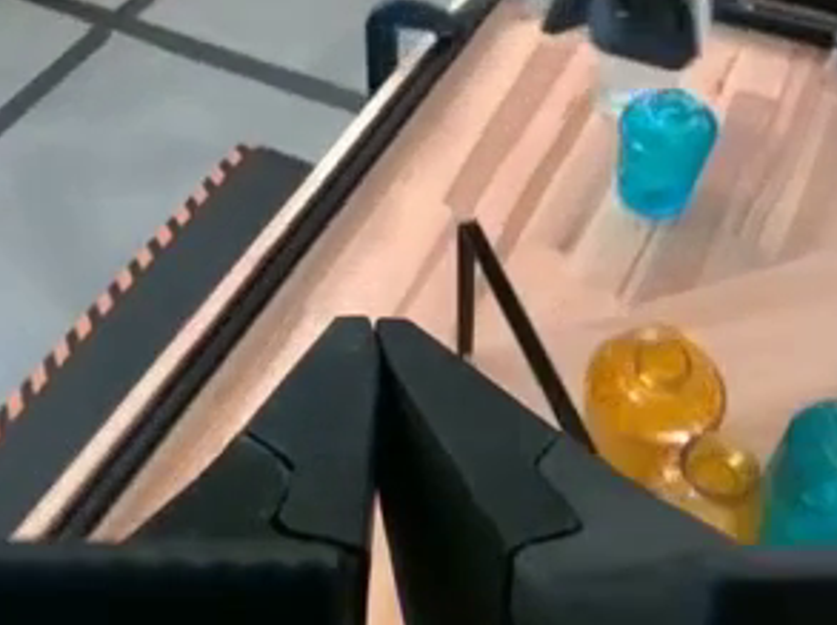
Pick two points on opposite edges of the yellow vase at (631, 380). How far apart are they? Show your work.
Real size ≈ 6.5 cm
Edges: (600, 347), (688, 441)
Size in pixels = sqrt((688 - 600)^2 + (441 - 347)^2) = 129 px
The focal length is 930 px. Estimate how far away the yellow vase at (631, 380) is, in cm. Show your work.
Depth = focal length * real size / size in pixels = 930 * 6.5 / 129 = 46.9 cm
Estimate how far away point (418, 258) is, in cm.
73.3
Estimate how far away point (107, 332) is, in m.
1.771
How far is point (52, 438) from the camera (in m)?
1.625
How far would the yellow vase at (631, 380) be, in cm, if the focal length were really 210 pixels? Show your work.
Depth = focal length * real size / size in pixels = 210 * 6.5 / 129 = 10.6 cm
